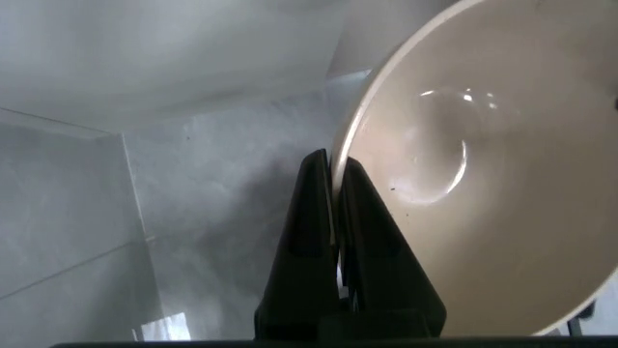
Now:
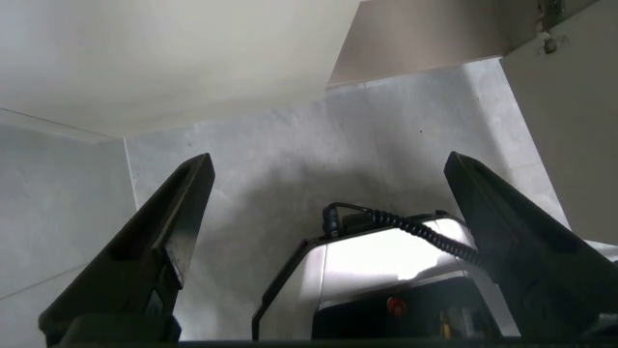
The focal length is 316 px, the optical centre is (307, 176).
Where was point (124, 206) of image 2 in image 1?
[123, 203]
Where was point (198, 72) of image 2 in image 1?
[191, 64]
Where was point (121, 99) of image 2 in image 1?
[113, 94]
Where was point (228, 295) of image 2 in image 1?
[231, 289]
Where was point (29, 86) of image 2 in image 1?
[15, 83]
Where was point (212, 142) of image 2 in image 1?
[212, 136]
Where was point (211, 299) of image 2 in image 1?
[215, 293]
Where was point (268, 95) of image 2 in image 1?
[266, 86]
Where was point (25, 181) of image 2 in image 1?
[20, 180]
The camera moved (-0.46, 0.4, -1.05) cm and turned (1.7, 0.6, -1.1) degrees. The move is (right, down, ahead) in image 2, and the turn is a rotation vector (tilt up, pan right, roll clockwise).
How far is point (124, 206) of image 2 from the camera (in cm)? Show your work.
Same point in image 1: (123, 203)
Lens distortion: small
Without the rotation = (123, 203) rotated by (-1.7, -0.6, 1.1) degrees = (117, 209)
Disparity in x = 117 - 124 = -7 px, too small to triangulate
Depth by eye: about 64.6 cm
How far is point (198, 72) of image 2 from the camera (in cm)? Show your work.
Same point in image 1: (191, 64)
Lens distortion: small
Without the rotation = (191, 64) rotated by (-1.7, -0.6, 1.1) degrees = (190, 72)
Disparity in x = 190 - 198 = -8 px, too small to triangulate
Depth by eye: about 35.7 cm
